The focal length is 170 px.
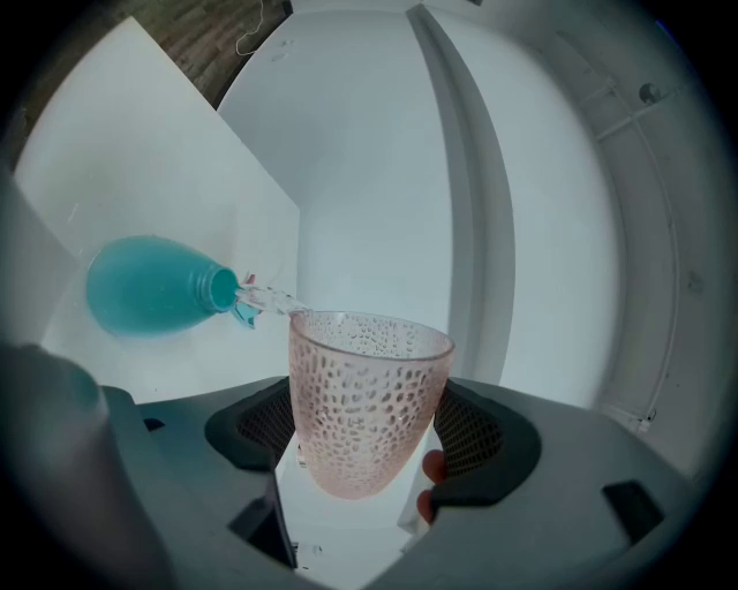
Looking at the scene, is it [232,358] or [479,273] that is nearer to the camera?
[232,358]

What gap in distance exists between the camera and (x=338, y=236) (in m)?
0.591

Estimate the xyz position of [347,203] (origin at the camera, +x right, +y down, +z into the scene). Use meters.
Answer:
(-0.072, -0.324, 0.585)

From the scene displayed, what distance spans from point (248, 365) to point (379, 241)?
1.724ft

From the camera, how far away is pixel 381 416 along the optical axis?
0.054 m

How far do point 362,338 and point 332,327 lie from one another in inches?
0.75

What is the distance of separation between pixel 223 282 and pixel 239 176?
0.280m

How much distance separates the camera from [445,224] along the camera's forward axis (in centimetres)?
59.8

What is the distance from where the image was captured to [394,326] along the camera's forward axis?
0.337ft

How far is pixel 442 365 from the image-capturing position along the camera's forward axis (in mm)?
62

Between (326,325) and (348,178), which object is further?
(348,178)

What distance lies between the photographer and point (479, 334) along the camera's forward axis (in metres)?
0.621

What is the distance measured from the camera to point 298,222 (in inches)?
21.22

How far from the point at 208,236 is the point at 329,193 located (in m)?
0.495

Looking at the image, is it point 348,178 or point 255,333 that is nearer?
point 255,333

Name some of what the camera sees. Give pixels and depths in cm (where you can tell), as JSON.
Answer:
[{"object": "thin clear stream", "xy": [271, 301]}, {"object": "bottle", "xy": [156, 286]}, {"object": "cup", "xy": [362, 403], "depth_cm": 5.3}]

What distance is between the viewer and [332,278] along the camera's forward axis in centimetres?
59.8

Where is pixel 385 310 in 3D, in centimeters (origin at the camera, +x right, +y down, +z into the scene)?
(6.4, 6.1, 60.9)
